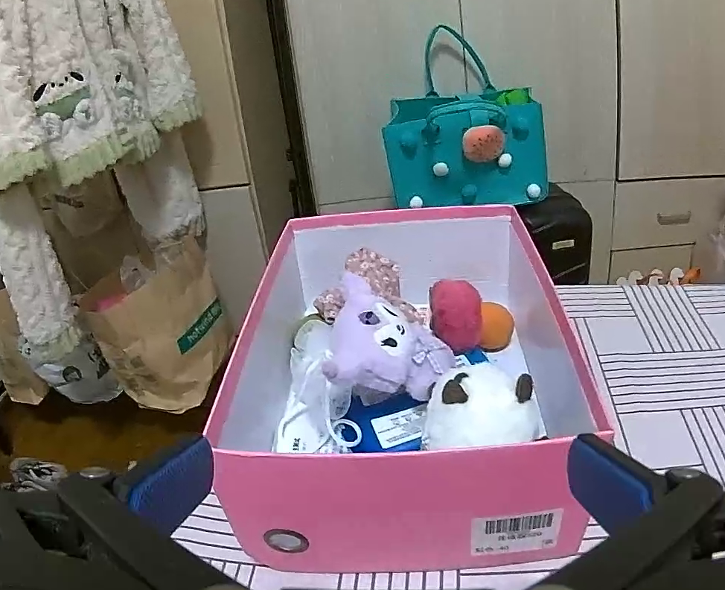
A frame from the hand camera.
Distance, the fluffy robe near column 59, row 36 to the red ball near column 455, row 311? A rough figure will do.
81 cm
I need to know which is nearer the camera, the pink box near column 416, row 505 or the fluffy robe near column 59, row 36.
the pink box
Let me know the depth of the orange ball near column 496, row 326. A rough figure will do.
45 cm
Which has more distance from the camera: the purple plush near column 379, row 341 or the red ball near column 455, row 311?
the red ball
